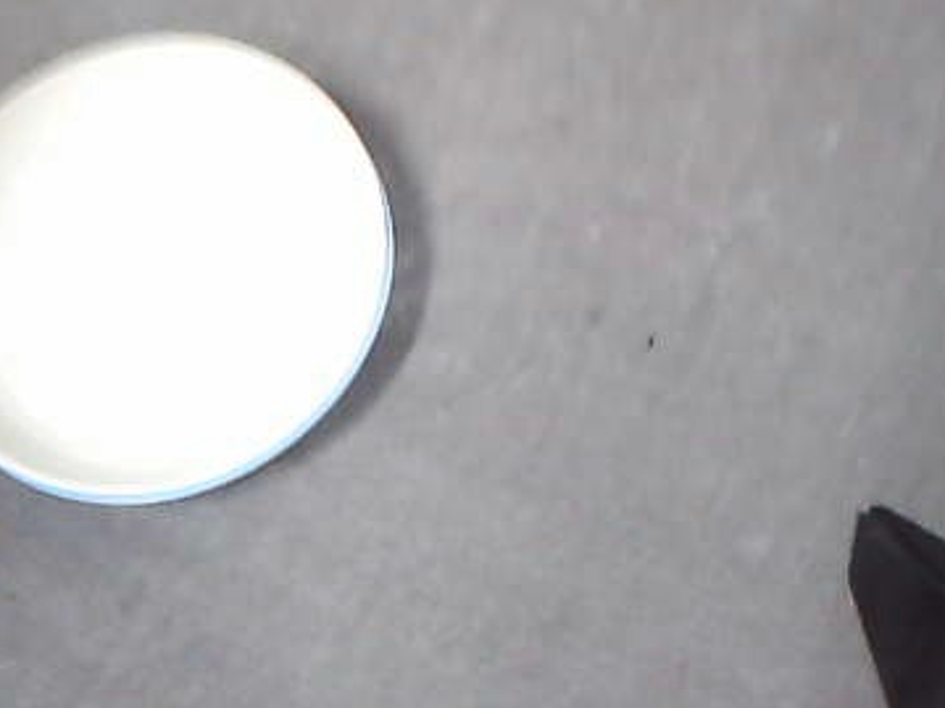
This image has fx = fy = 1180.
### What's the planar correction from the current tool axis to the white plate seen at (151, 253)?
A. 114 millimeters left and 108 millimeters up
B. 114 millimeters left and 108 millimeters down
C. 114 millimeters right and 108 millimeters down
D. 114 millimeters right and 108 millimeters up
B

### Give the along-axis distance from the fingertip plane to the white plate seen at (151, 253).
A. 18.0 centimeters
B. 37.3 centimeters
B

